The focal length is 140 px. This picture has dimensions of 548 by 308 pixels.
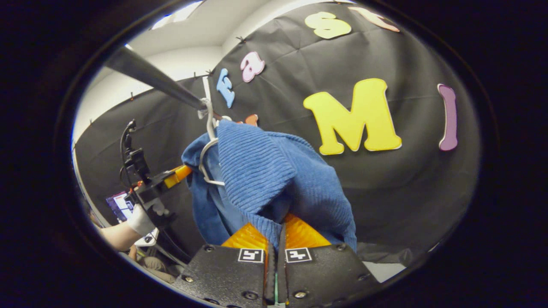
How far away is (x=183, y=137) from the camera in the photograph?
1110 mm

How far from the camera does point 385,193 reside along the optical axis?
425 mm

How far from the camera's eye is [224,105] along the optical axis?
3.110ft

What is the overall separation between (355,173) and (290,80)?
562 millimetres

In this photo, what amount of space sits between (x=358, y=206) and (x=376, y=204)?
0.10 meters

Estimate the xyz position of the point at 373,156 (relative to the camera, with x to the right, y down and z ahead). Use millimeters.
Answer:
(378, -3, 424)

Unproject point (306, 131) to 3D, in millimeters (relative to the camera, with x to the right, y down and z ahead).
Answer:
(143, -136, 599)

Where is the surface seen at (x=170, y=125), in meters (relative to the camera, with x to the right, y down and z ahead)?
(-1.030, -0.359, 1.011)

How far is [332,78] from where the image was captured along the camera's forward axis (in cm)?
42.3

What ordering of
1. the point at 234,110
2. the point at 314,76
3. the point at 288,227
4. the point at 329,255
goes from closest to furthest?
the point at 329,255 → the point at 288,227 → the point at 314,76 → the point at 234,110

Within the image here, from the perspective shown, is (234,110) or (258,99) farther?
(234,110)

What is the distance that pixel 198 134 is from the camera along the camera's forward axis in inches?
39.52

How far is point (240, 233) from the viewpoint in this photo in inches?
3.45

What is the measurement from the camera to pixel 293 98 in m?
0.58

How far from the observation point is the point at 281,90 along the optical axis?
1.986ft

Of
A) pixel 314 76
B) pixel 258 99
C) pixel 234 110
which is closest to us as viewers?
pixel 314 76

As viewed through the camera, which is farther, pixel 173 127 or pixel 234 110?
pixel 173 127

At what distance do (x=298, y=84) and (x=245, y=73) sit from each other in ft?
1.38

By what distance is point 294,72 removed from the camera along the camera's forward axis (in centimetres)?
51.9

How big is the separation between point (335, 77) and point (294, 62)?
0.740 feet

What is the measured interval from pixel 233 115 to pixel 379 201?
1.08m

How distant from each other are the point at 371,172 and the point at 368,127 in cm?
20.4
